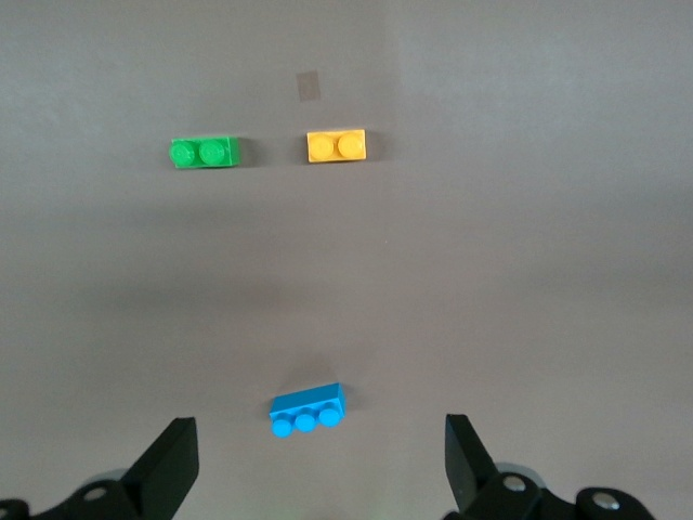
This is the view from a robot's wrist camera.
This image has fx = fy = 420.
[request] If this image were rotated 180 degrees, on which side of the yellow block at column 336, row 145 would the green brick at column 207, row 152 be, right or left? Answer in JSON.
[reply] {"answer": "right"}
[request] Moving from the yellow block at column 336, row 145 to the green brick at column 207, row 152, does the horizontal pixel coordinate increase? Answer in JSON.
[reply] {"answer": "no"}
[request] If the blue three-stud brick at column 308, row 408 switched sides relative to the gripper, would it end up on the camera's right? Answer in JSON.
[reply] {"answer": "yes"}
